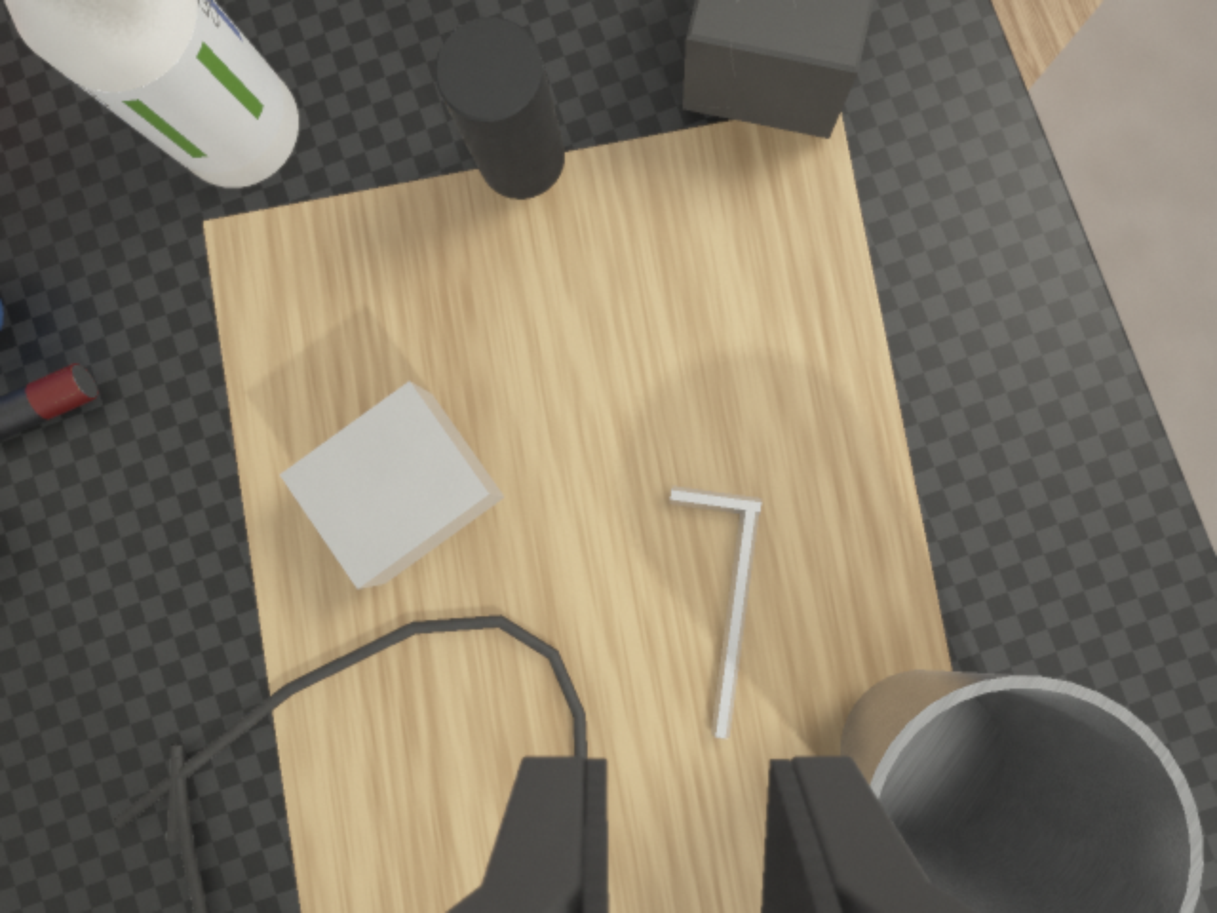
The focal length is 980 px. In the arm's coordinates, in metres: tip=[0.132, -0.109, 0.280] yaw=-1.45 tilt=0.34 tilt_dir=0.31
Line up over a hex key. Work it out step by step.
Hex key: at (736, 590)
Where the gripper would land: (669, 623)
Gap right in the image ≈ 0.023 m
Gap up in the image ≈ 0.012 m
Image right, in the arm's axes = (cos(yaw), sin(yaw)) = (cos(-1.45), sin(-1.45)) = (0.121, -0.993)
Image up, in the arm's axes = (-sin(yaw), cos(yaw)) = (0.993, 0.121)
Move = gap right × image right + gap up × image up = 0.023 × (0.121, -0.993) + 0.012 × (0.993, 0.121) = (0.015, -0.021) m
New position = tip + move = (0.132, -0.109) + (0.015, -0.021) = (0.147, -0.130) m
Distance to move = √(0.015² + (-0.021)²) = 0.026 m
Lined up before the move (within 0.02 m)? 0.026 ≥ 0.02, so no
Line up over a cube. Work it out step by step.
Cube: at (774, 61)
Where the gripper would land: (669, 623)
Gap right in the image ≈ 0.032 m
Gap up in the image ≈ 0.178 m
Image right, in the arm's axes = (cos(yaw), sin(yaw)) = (cos(-1.45), sin(-1.45)) = (0.121, -0.993)
Image up, in the arm's axes = (-sin(yaw), cos(yaw)) = (0.993, 0.121)
Move = gap right × image right + gap up × image up = 0.032 × (0.121, -0.993) + 0.178 × (0.993, 0.121) = (0.181, -0.010) m
New position = tip + move = (0.132, -0.109) + (0.181, -0.010) = (0.313, -0.119) m
Distance to move = √(0.181² + (-0.010)²) = 0.181 m
Lined up before the move (within 0.02 m)? 0.181 ≥ 0.02, so no
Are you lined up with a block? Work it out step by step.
Block: at (392, 485)
Where the gripper would land: (669, 623)
Gap right in the image ≈ -0.091 m
Gap up in the image ≈ 0.046 m
Image right, in the arm's axes = (cos(yaw), sin(yaw)) = (cos(-1.45), sin(-1.45)) = (0.121, -0.993)
Image up, in the arm's axes = (-sin(yaw), cos(yaw)) = (0.993, 0.121)
Move = gap right × image right + gap up × image up = -0.091 × (0.121, -0.993) + 0.046 × (0.993, 0.121) = (0.035, 0.096) m
New position = tip + move = (0.132, -0.109) + (0.035, 0.096) = (0.167, -0.013) m
Distance to move = √(0.035² + 0.096²) = 0.102 m
Lined up (within 0.02 m)? 0.102 ≥ 0.02, so no
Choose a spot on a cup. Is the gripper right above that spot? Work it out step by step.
Cup: at (1029, 794)
Where the gripper would land: (669, 623)
Gap right in the image ≈ 0.114 m
Gap up in the image ≈ -0.050 m
Image right, in the arm's axes = (cos(yaw), sin(yaw)) = (cos(-1.45), sin(-1.45)) = (0.121, -0.993)
Image up, in the arm's axes = (-sin(yaw), cos(yaw)) = (0.993, 0.121)
Move = gap right × image right + gap up × image up = 0.114 × (0.121, -0.993) + (-0.050) × (0.993, 0.121) = (-0.036, -0.119) m
New position = tip + move = (0.132, -0.109) + (-0.036, -0.119) = (0.096, -0.228) m
Distance to move = √((-0.036)² + (-0.119)²) = 0.124 m
Lined up (within 0.02 m)? 0.124 ≥ 0.02, so no
